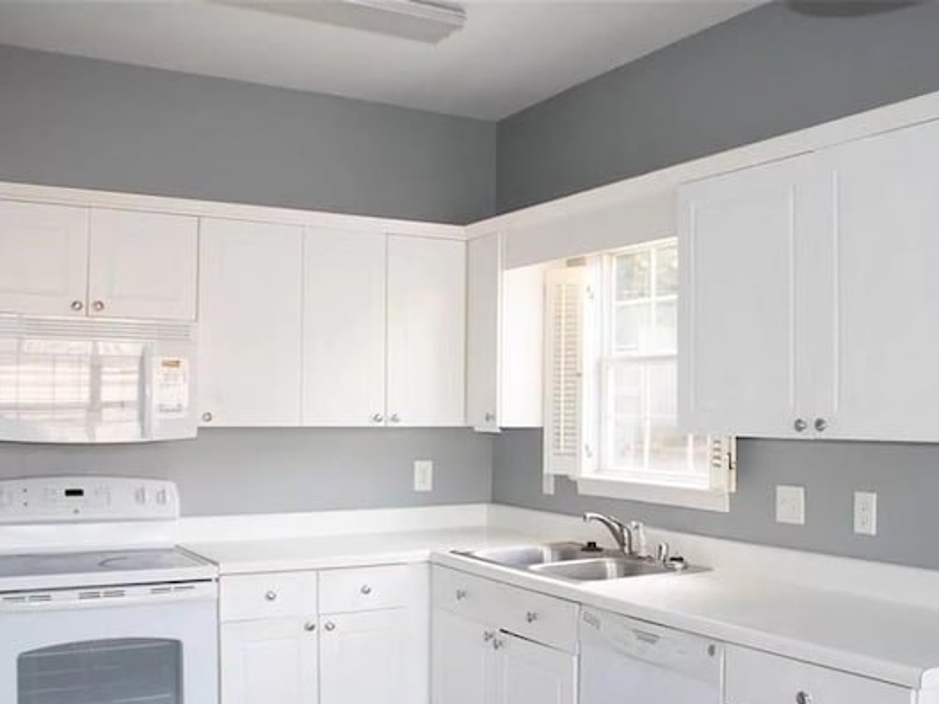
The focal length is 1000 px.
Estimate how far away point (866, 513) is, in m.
2.822
